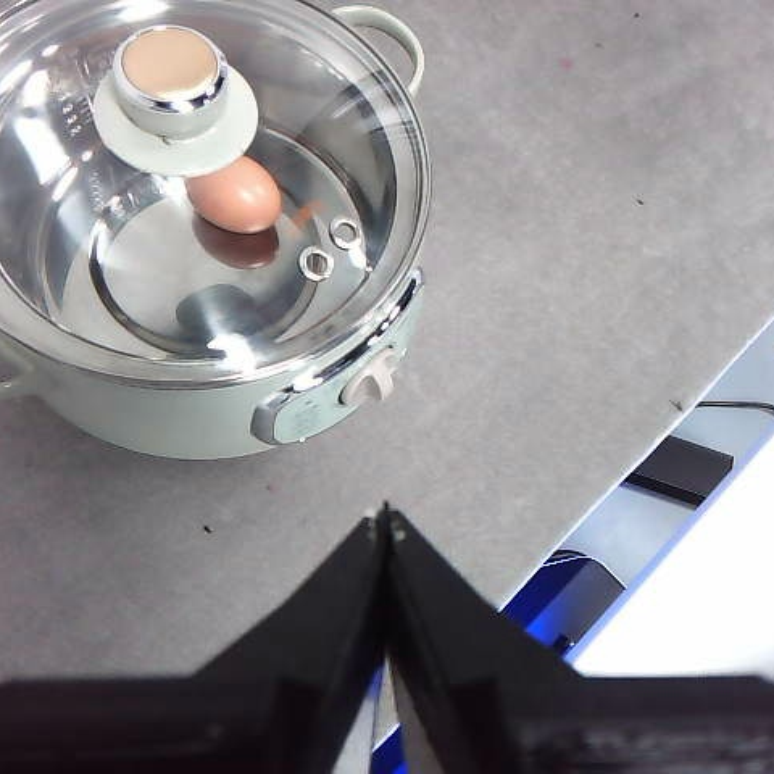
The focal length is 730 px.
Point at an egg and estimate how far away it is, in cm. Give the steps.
Location: (237, 200)
Edge pixels: (200, 215), (274, 184)
Size in the image = √((274 − 200)² + (215 − 184)²) = 80 px
Actual size ≈ 4.8 cm
Depth = focal length × actual size / size in the image = 730 × 4.8 / 80 = 43.8 cm
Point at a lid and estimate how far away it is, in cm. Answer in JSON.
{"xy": [70, 237], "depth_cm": 42.9}
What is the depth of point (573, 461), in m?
0.478
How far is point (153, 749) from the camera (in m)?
0.052
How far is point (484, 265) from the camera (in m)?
0.521
